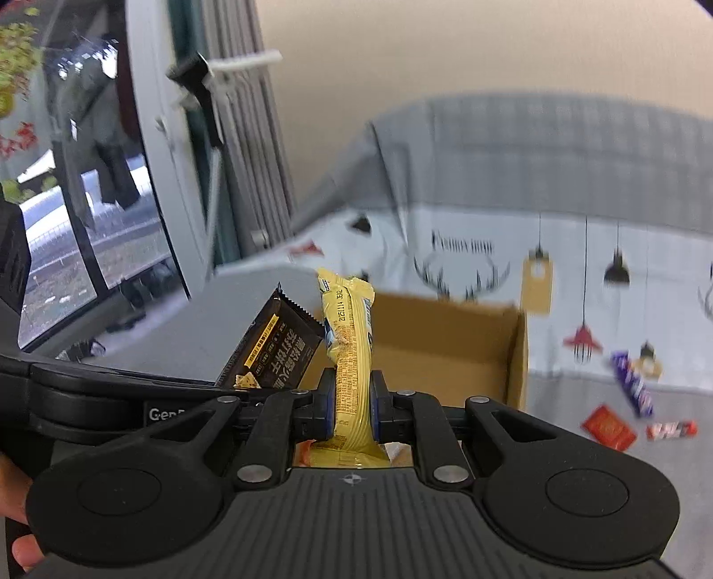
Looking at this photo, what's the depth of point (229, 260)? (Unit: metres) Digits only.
0.94
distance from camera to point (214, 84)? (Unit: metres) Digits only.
0.64
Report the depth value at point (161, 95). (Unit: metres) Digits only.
0.83
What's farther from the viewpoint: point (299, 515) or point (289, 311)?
point (289, 311)
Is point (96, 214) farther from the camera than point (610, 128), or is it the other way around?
point (96, 214)
